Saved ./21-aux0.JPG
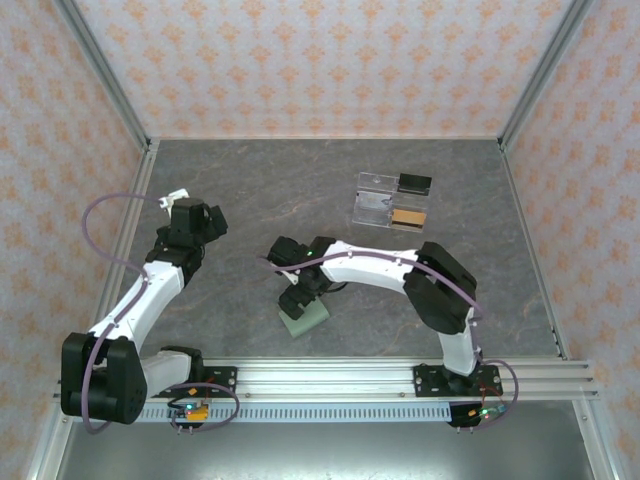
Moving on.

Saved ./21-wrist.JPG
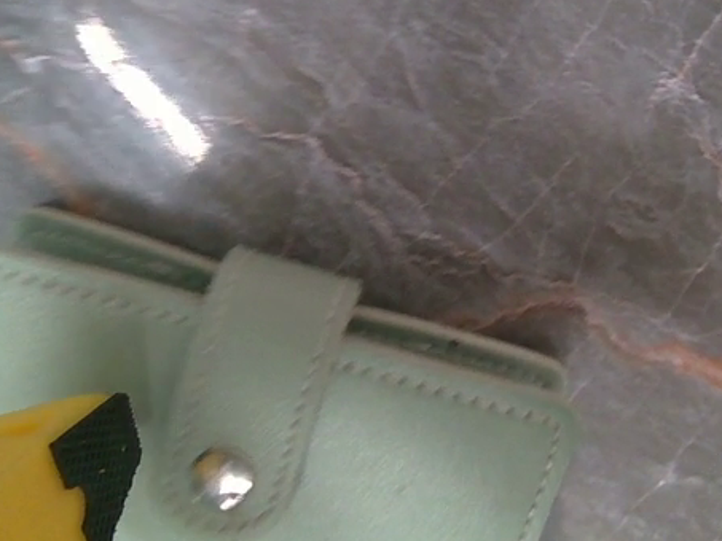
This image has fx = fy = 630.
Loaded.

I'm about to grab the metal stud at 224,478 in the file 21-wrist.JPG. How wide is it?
1.0 centimeters.

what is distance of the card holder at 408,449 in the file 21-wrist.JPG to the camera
10.4 centimeters.

